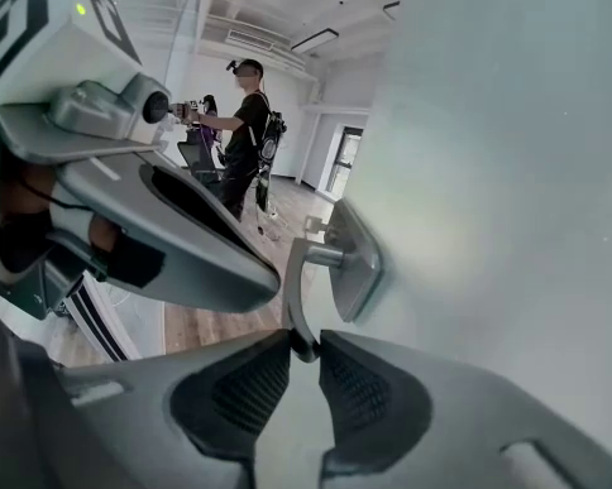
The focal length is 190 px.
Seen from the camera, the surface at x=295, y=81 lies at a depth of 3.757 meters.
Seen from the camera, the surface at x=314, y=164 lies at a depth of 4.564 meters.
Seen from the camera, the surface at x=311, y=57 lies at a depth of 3.339 meters.
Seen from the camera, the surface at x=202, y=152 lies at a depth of 2.079 meters.
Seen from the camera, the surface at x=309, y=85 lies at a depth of 3.929 meters.
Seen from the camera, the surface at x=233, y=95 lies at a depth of 3.111 meters.
